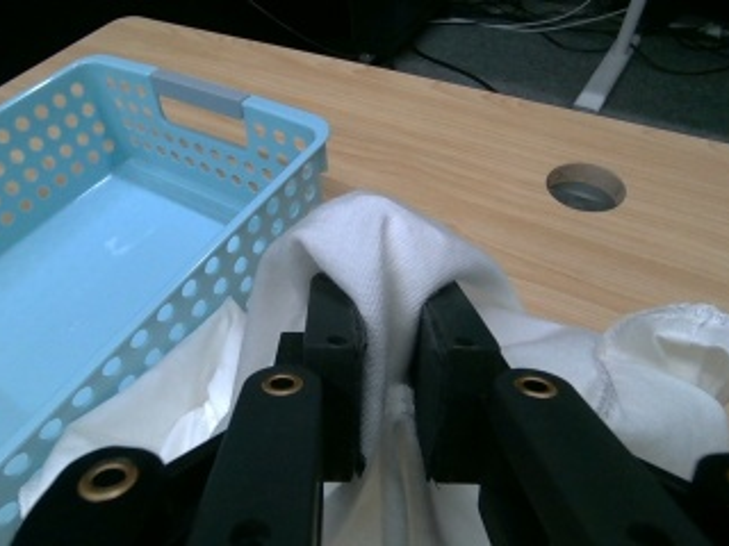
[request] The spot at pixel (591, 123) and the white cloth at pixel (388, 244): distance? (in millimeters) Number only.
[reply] 359
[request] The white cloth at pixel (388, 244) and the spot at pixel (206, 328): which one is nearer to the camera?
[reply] white cloth at pixel (388, 244)
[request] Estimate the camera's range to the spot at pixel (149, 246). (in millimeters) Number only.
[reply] 325
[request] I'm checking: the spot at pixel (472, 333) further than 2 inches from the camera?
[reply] Yep.
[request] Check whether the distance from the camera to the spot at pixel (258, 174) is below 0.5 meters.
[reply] Yep.
